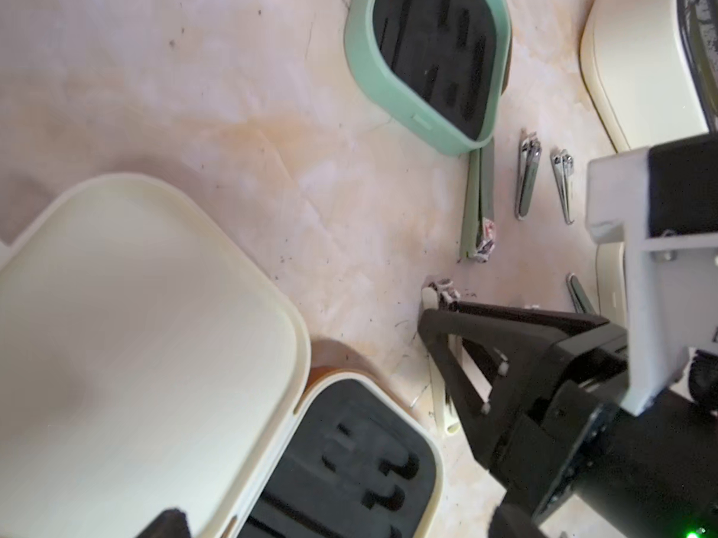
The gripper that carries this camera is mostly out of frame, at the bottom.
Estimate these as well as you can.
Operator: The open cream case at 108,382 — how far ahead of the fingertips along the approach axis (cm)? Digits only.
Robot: 5.4
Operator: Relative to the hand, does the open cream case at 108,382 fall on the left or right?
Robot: left
